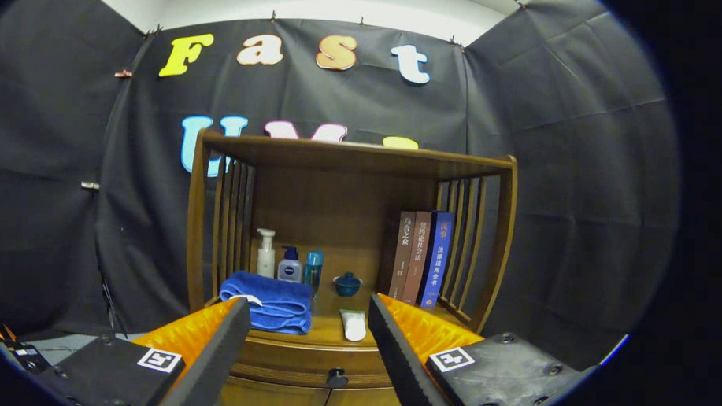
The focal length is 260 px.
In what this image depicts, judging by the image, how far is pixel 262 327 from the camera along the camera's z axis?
383 millimetres

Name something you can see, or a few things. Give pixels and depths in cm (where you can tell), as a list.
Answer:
- drawer [316, 367]: 38.4 cm
- cabinet [305, 403]
- blue towel [269, 302]: 42.2 cm

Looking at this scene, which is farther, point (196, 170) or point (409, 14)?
point (409, 14)

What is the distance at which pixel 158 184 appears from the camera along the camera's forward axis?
862 mm

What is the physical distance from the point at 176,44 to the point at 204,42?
0.19 meters

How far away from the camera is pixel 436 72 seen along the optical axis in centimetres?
120.6

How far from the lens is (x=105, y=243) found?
755mm

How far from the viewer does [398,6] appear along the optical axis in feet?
4.11

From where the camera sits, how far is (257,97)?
984 millimetres

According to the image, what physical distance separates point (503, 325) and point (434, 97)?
1.25 meters

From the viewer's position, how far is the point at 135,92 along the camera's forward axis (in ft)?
2.71

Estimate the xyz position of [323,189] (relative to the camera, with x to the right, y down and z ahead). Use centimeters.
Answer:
(-10.5, -4.4, 71.5)

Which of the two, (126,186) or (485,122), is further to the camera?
(485,122)

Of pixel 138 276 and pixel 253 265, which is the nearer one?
pixel 253 265

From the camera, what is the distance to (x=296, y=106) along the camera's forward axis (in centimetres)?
102.1

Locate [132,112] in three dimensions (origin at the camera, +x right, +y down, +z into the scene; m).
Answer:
(-1.105, -0.518, 0.825)

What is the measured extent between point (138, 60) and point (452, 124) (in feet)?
5.91

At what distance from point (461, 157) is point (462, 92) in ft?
3.53
